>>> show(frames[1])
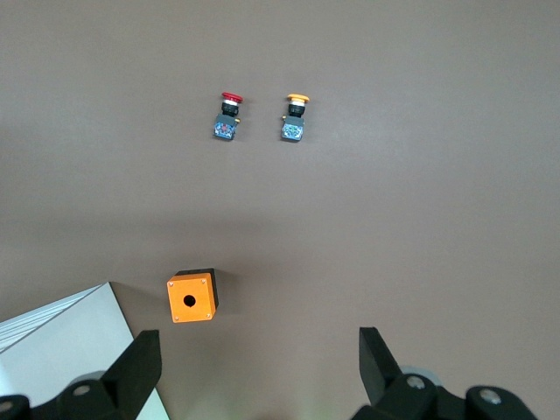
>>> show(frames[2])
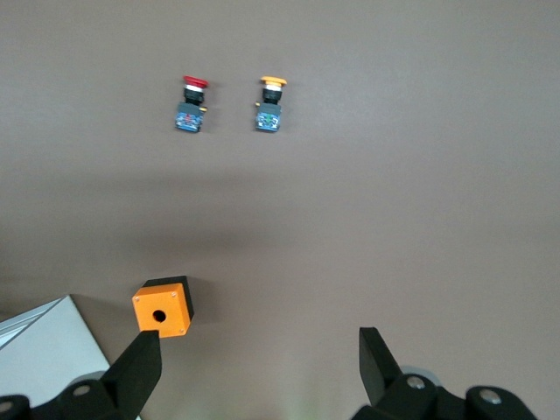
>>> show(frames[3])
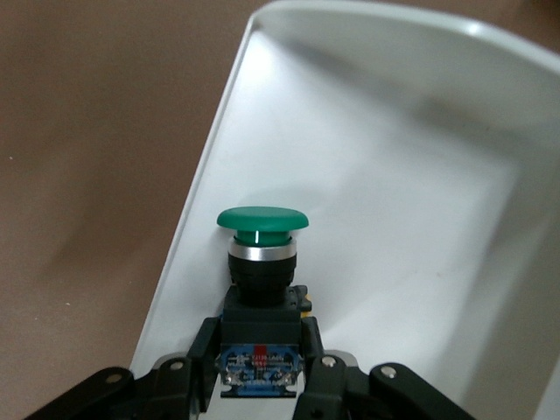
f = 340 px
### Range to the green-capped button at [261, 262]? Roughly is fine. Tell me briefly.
Maybe 0.13m.

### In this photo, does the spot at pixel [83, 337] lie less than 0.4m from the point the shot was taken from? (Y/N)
Y.

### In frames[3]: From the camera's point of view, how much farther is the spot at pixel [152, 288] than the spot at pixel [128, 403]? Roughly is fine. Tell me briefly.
The gap is 0.14m.

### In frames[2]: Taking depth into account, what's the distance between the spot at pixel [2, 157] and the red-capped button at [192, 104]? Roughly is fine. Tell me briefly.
approx 0.32m

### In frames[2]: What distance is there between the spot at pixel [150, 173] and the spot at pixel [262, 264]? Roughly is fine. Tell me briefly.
roughly 0.24m

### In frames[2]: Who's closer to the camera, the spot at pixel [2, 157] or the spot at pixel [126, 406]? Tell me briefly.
The spot at pixel [126, 406] is nearer.

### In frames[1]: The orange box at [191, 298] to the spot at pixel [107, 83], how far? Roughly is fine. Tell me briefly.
Straight line: 0.42m.

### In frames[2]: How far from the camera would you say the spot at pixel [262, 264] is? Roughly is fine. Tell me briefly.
That's 0.59m.

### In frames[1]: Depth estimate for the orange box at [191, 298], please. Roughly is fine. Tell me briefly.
Close to 0.61m.

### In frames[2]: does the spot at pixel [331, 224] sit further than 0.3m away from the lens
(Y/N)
Y.

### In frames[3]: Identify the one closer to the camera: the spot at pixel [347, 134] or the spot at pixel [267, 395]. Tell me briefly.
the spot at pixel [267, 395]

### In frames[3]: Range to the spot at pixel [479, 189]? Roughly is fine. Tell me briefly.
The spot at pixel [479, 189] sits about 0.19m away.

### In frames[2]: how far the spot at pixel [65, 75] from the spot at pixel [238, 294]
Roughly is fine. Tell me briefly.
I'd say 0.44m.

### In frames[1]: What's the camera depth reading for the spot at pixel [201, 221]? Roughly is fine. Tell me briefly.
Depth: 0.64m.

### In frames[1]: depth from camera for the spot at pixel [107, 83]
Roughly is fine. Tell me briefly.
About 0.61m from the camera.

